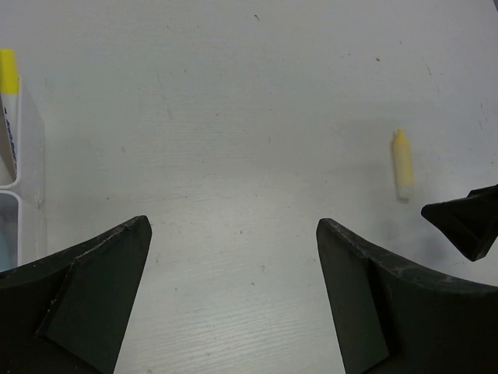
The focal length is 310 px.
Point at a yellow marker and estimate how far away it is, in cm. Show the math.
Location: (401, 152)
Edges: (399, 129), (406, 200)
Apparent size = √((406 − 399)² + (200 − 129)²) = 71 px
Actual size ≈ 10.3 cm
Depth = focal length × actual size / apparent size = 310 × 10.3 / 71 = 45.0 cm
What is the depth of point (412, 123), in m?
0.47
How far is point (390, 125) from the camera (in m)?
0.45
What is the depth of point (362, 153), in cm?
41.9
